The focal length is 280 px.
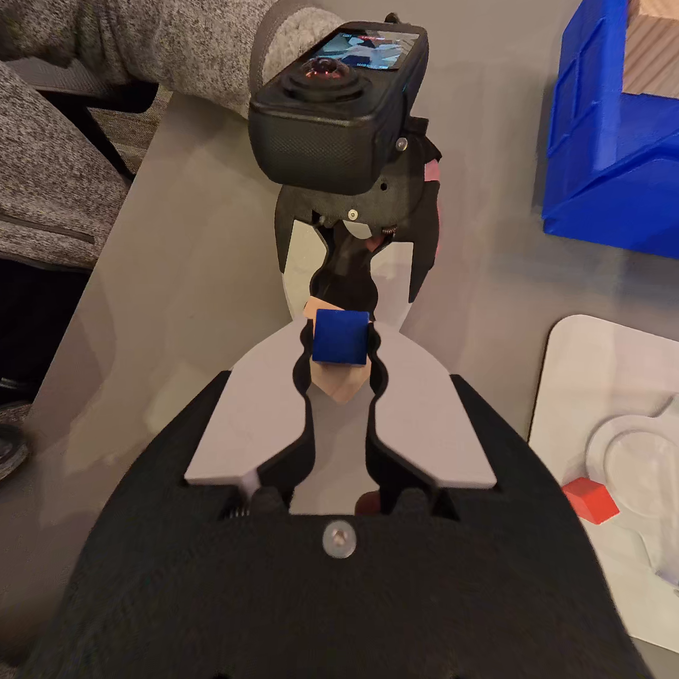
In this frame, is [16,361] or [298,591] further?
[16,361]

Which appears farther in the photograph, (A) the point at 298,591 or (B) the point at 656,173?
(B) the point at 656,173

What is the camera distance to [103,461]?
230 millimetres

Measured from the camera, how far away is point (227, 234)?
26.6 centimetres

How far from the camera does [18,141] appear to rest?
0.715ft

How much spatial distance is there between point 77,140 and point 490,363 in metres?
0.415

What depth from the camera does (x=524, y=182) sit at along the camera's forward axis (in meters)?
0.274

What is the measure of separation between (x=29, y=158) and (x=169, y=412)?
231 millimetres

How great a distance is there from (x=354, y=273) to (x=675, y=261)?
291mm

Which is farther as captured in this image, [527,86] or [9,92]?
[527,86]

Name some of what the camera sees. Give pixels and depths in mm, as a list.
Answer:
- white base plate [587,367]: 238 mm
- small blue cube [340,336]: 132 mm
- small red cube [591,501]: 201 mm
- blue bin [606,147]: 191 mm

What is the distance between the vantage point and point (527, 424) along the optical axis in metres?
0.235

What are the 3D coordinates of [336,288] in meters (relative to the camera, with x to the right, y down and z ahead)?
(-0.003, -0.046, 0.256)

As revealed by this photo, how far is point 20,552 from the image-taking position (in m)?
0.218

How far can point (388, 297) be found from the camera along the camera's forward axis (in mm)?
193

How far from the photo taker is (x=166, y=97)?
1223 millimetres

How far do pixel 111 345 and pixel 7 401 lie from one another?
10.0 cm

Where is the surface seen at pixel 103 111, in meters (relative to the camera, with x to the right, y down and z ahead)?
(-0.992, -0.956, 1.197)
